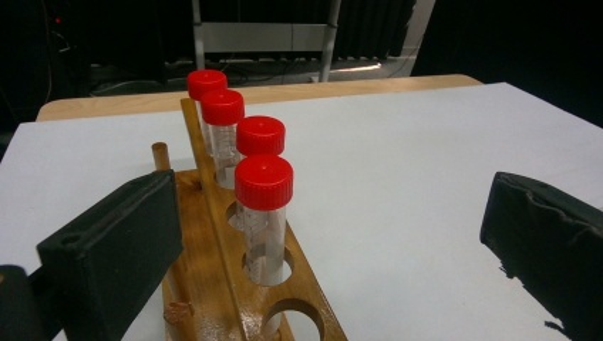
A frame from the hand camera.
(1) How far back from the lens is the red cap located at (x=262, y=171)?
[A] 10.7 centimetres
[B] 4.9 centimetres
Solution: A
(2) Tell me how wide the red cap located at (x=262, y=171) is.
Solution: 1.9 centimetres
